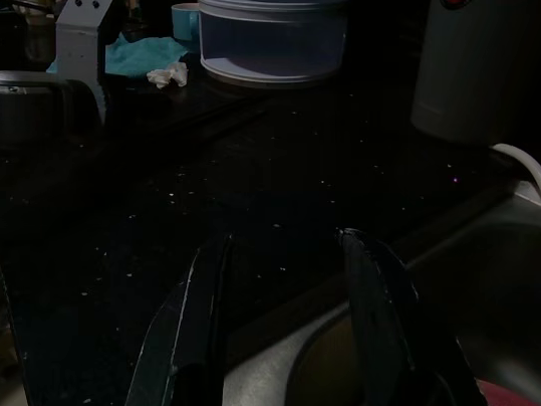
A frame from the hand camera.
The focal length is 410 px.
1. The spot at pixel 178,220 — depth? Use cm.
Around 30.3 centimeters.
2. The spot at pixel 108,220 — depth? Use cm.
Around 30.0 centimeters.
3. The spot at pixel 323,329 — depth? Use cm.
Around 25.7 centimeters.
4. The spot at pixel 109,382 — depth? Use cm.
Around 20.0 centimeters.
